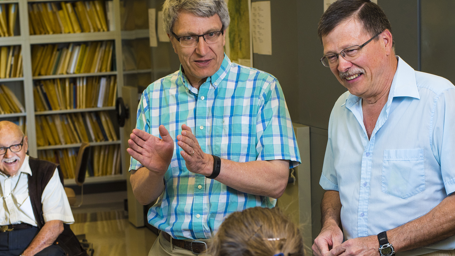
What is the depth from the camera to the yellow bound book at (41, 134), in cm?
705.9
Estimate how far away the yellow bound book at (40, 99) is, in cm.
698.0
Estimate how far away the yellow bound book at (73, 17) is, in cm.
687.5
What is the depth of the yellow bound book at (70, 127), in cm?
712.9
